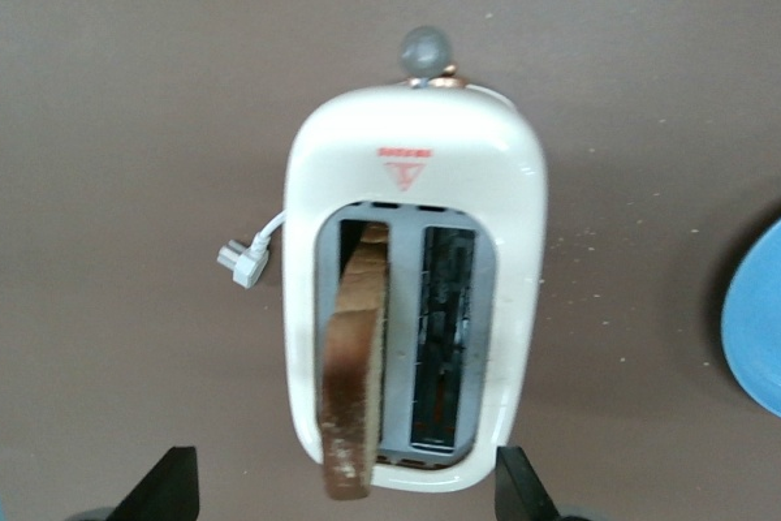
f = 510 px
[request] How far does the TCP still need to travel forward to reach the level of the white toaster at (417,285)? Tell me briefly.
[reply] About 9.4 cm along the axis.
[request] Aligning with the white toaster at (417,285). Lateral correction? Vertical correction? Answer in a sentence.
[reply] It needs 2.9 cm right and 4.4 cm up.
